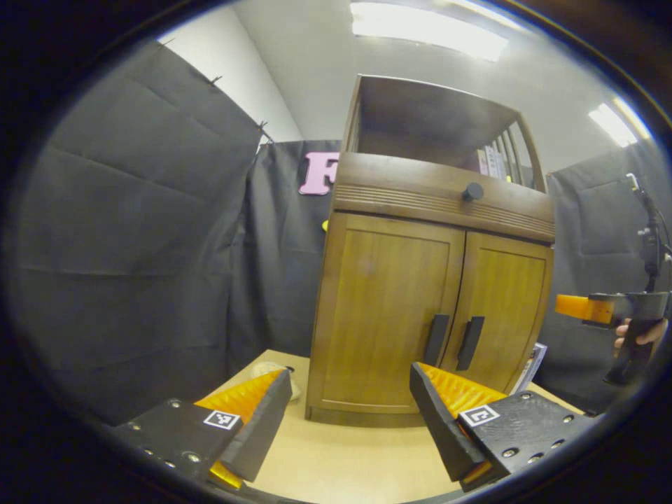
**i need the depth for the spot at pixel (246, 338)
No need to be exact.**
~33 inches

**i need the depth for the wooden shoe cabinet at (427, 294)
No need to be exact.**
~12 inches

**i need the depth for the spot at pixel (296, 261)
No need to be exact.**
~34 inches

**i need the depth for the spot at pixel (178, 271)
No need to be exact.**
~26 inches

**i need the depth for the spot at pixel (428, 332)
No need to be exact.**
~11 inches

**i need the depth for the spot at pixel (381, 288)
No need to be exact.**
~12 inches

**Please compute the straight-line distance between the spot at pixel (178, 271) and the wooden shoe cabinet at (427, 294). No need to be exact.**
~31 inches

